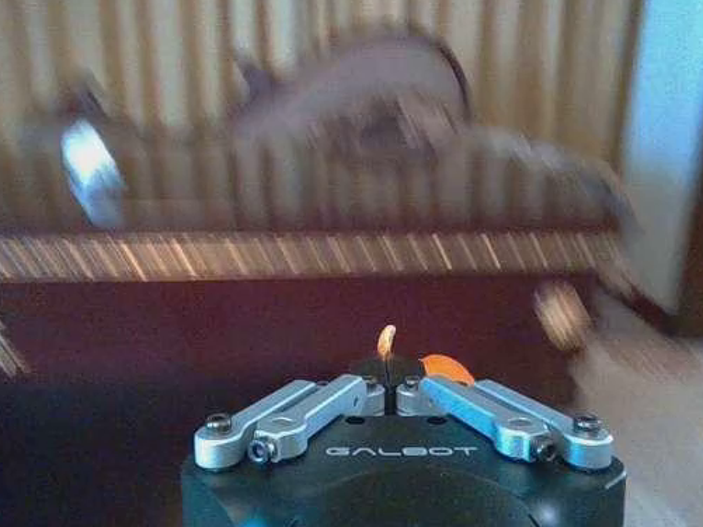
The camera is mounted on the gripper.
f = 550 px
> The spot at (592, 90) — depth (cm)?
approx. 244.0 cm
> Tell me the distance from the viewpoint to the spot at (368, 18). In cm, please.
approx. 233.4 cm
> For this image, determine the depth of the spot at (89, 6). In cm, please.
approx. 227.8 cm
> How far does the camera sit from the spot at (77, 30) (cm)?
approx. 230.4 cm
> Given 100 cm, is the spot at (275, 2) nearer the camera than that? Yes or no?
no
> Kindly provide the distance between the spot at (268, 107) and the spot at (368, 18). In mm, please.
approx. 720 mm
